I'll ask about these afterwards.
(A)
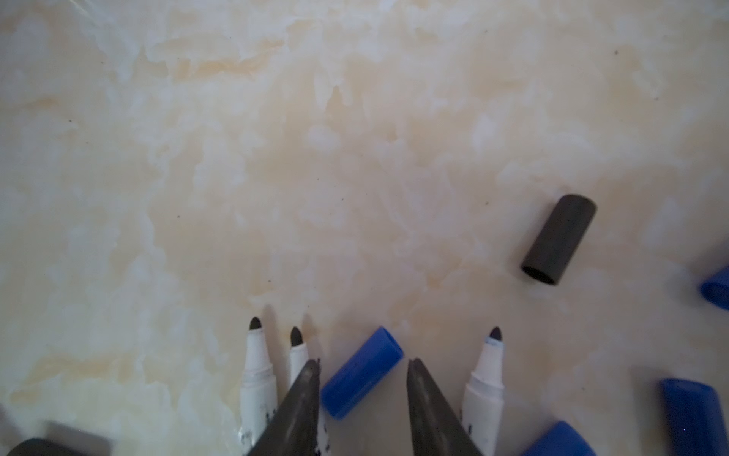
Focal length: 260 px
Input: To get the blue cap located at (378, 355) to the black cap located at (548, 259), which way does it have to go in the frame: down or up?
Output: up
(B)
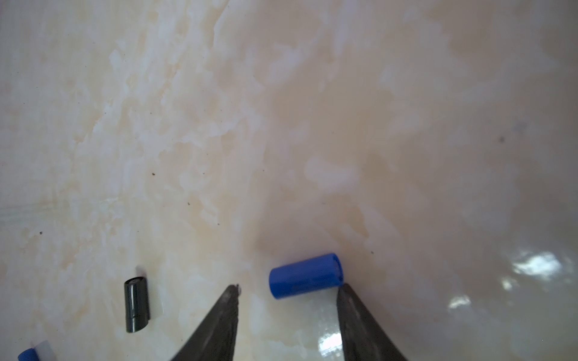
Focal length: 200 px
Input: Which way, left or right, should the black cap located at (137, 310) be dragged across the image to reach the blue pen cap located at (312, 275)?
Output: right
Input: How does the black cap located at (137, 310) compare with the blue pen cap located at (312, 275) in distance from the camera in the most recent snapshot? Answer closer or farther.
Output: farther
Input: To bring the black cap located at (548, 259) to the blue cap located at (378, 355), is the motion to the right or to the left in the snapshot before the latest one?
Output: left
